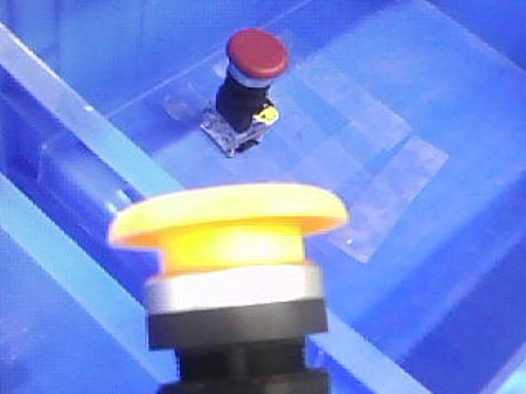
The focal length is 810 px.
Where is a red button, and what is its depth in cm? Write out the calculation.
Position in the image: (258, 55)
Endpoints: (229, 40), (286, 68)
Span in the image = √((286 − 229)² + (68 − 40)²) = 64 px
Physical span ≈ 3.9 cm
Distance = focal length × physical span ÷ span in the image = 810 × 3.9 ÷ 64 = 49.4 cm
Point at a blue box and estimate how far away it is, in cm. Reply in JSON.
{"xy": [525, 117], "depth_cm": 61.9}
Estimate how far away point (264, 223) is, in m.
0.104
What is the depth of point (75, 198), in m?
0.334
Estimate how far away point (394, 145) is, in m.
0.580
